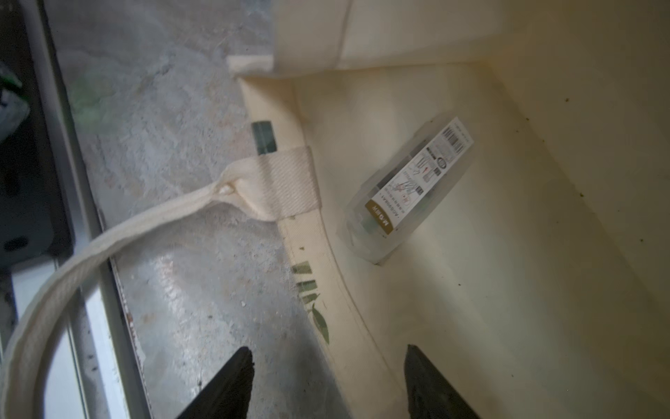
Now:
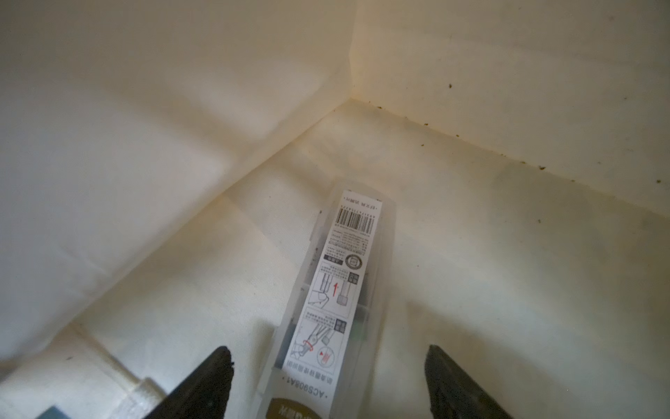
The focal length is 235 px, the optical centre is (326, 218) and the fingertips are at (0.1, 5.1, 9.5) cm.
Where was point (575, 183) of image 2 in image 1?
[593, 216]
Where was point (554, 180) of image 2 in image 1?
[582, 206]
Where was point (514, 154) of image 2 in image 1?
[571, 176]
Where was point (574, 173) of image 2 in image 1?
[597, 210]
